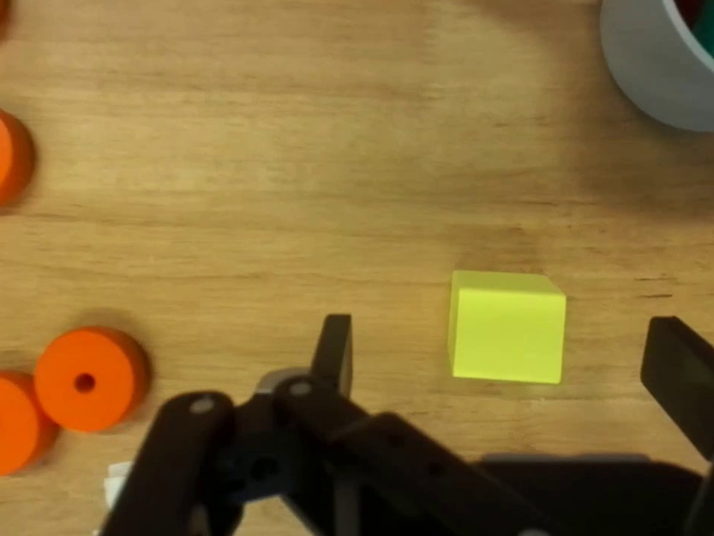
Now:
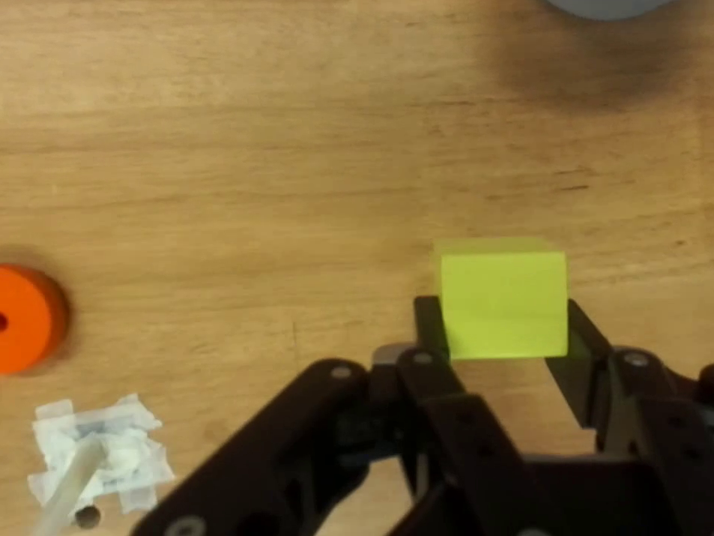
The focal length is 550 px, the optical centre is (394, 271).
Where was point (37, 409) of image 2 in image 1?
[110, 467]
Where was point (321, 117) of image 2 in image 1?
[404, 209]
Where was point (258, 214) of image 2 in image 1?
[335, 298]
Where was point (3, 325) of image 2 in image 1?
[90, 386]
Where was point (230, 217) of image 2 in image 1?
[308, 298]
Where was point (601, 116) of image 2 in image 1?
[690, 225]
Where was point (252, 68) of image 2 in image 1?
[343, 159]
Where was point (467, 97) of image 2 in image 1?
[550, 198]
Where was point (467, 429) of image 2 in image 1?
on the gripper
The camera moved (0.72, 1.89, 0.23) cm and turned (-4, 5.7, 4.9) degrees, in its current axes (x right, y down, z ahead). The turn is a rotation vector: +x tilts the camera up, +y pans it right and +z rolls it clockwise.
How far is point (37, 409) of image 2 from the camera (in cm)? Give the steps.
In image 1: (110, 467)
Lens distortion: small
Corrected for the turn = (110, 467) rotated by (4, -5.7, -4.9) degrees = (62, 461)
Parallax in y = 461 − 409 = 52 px
Pixels from centre = 461 − 271 = 190 px
Depth = (focal length × move down − pixels from centre × move ahead) / parallax = (550 × 1.89 − 190 × 0.23) / 52 = (1039.5 − 43.7) / 52 = 995.8 / 52 = 19.1 cm
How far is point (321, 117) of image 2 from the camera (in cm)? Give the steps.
In image 1: (404, 209)
Lens distortion: small
Corrected for the turn = (404, 209) rotated by (4, -5.7, -4.9) degrees = (342, 171)
Parallax in y = 171 − 117 = 54 px
Pixels from centre = 171 − 271 = -100 px
Depth = (focal length × move down − pixels from centre × move ahead) / parallax = (550 × 1.89 − (-100) × 0.23) / 54 = (1039.5 − (-23)) / 54 = 1062.5 / 54 = 19.7 cm
